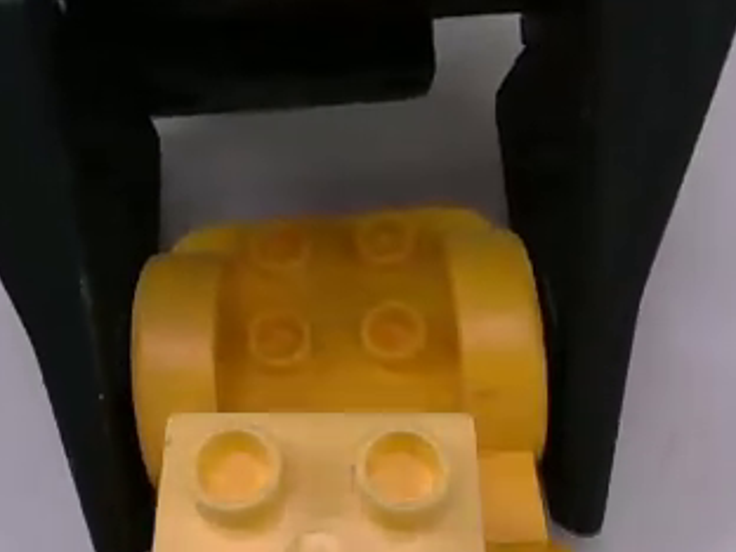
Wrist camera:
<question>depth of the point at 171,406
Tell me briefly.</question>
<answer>From the lens, the point at 171,406 is about 0.112 meters away.</answer>
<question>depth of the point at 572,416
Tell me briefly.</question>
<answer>From the lens, the point at 572,416 is about 0.123 meters away.</answer>
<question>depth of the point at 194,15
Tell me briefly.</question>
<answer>From the lens, the point at 194,15 is about 0.128 meters away.</answer>
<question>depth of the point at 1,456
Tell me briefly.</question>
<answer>From the lens, the point at 1,456 is about 0.148 meters away.</answer>
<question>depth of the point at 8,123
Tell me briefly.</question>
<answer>From the lens, the point at 8,123 is about 0.105 meters away.</answer>
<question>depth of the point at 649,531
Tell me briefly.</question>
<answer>From the lens, the point at 649,531 is about 0.139 meters away.</answer>
